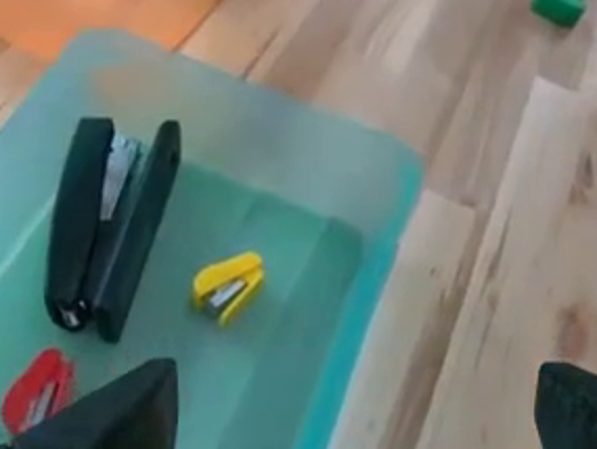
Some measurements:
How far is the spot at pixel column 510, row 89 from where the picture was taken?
Approx. 0.498 meters.

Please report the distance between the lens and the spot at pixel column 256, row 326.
Approx. 0.351 meters.

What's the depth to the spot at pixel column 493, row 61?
Approx. 0.513 meters.

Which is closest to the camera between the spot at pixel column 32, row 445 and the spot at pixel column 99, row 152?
The spot at pixel column 32, row 445.

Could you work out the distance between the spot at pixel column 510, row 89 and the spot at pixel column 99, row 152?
Approx. 0.297 meters.

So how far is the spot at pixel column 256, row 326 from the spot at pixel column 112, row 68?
Approx. 0.156 meters.

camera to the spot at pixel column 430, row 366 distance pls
Approx. 0.356 meters.

